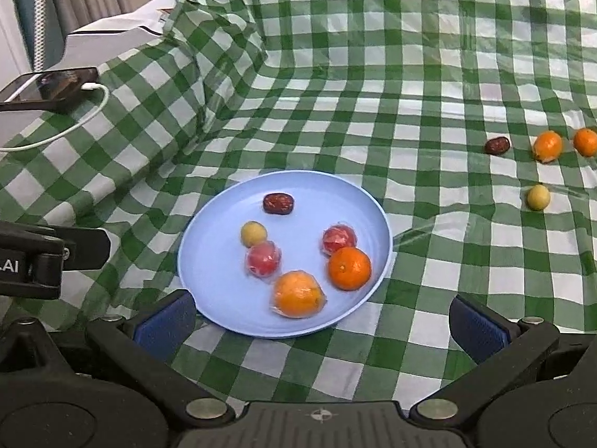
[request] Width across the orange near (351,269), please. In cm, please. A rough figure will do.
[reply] About 4 cm.
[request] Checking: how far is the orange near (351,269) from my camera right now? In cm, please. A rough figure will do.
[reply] About 32 cm.
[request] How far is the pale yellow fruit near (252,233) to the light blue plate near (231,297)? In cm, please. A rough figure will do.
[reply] About 7 cm.
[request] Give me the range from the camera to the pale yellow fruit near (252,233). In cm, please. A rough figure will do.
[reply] About 37 cm.
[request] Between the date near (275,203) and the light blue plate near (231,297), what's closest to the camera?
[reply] The light blue plate.
